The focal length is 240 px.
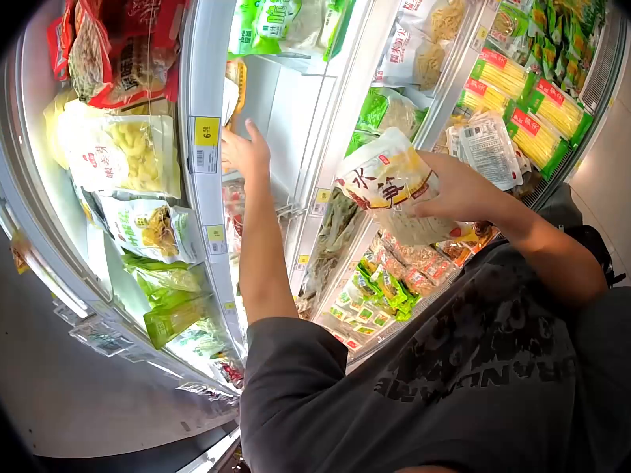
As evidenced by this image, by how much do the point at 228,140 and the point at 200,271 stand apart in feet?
0.90

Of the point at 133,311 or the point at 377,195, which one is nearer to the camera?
the point at 377,195

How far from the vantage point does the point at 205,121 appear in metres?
0.23

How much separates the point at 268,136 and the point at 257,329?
0.45 metres

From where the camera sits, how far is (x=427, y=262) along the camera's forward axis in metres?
0.95

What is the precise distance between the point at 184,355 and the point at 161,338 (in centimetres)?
48.5

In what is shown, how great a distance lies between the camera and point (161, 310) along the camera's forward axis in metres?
0.43

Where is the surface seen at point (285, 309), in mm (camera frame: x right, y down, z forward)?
(-50, 120, 380)

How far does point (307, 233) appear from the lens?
0.62 metres

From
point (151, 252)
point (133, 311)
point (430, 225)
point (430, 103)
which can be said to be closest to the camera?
point (430, 225)

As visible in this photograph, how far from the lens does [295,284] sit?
0.82 meters

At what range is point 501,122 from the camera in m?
0.45

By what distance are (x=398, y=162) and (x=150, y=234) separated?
40.3cm

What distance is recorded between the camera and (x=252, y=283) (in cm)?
38.2

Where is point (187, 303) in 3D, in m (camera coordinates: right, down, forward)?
(-0.302, 0.156, 0.495)

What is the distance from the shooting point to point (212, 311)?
0.62m

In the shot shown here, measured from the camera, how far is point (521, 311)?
197 millimetres

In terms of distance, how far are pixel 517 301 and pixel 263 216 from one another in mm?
417

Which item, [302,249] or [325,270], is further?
[325,270]

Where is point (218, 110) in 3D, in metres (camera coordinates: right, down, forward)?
(-0.106, -0.136, 0.221)

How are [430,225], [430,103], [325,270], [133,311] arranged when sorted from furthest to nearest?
[325,270]
[133,311]
[430,103]
[430,225]

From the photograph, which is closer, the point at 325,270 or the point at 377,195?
the point at 377,195

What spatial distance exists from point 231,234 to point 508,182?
0.77 metres
